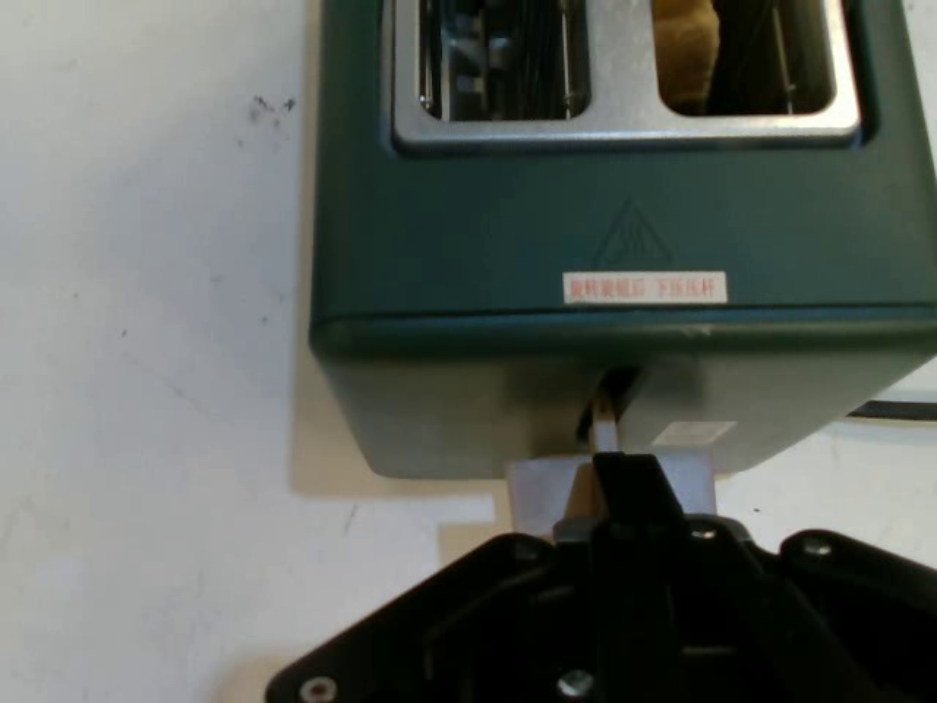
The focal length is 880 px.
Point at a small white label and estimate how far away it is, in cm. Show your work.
Pixel: (636, 286)
Endpoints: (564, 289), (726, 289)
Apparent span = 726 - 564 = 162 px
True span ~ 3.0 cm
Depth = focal length * true span / apparent span = 880 * 3.0 / 162 = 16.3 cm
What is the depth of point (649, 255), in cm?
16.9
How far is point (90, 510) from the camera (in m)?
0.32
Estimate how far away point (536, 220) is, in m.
0.17
